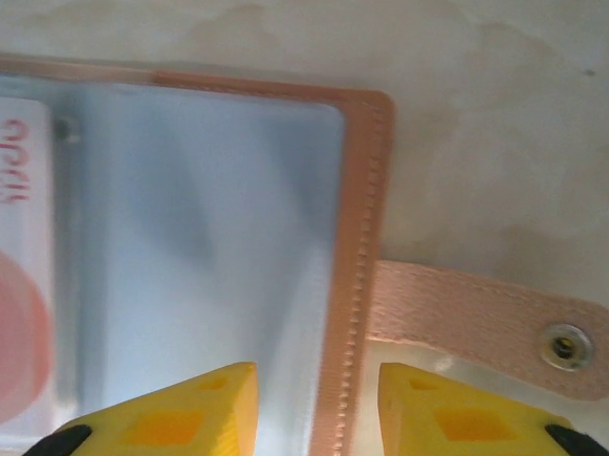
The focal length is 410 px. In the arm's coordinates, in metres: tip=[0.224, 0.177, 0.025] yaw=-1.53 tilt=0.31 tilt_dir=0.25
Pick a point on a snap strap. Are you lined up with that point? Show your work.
Snap strap: pixel (484, 323)
Where the gripper would land: (322, 356)
Gap right in the image ≈ 0.041 m
Gap up in the image ≈ 0.009 m
Image right, in the arm's axes = (cos(yaw), sin(yaw)) = (cos(-1.53), sin(-1.53)) = (0.041, -0.999)
Image up, in the arm's axes = (-sin(yaw), cos(yaw)) = (0.999, 0.041)
Move = gap right * image right + gap up * image up = 0.041 * (0.041, -0.999) + 0.009 * (0.999, 0.041) = (0.011, -0.041) m
Target = tip + move = (0.224, 0.177) + (0.011, -0.041) = (0.235, 0.136) m
Length of the move = sqrt(0.011^2 + (-0.041)^2) = 0.042 m
Lined up (within 0.02 m)? 0.042 >= 0.02, so no
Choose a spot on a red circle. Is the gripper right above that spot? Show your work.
Red circle: pixel (13, 286)
Where the gripper would land: (322, 356)
Gap right in the image ≈ -0.076 m
Gap up in the image ≈ 0.020 m
Image right, in the arm's axes = (cos(yaw), sin(yaw)) = (cos(-1.53), sin(-1.53)) = (0.041, -0.999)
Image up, in the arm's axes = (-sin(yaw), cos(yaw)) = (0.999, 0.041)
Move = gap right * image right + gap up * image up = -0.076 * (0.041, -0.999) + 0.020 * (0.999, 0.041) = (0.017, 0.077) m
Target = tip + move = (0.224, 0.177) + (0.017, 0.077) = (0.241, 0.254) m
Length of the move = sqrt(0.017^2 + 0.077^2) = 0.079 m
Lined up (within 0.02 m)? 0.079 >= 0.02, so no
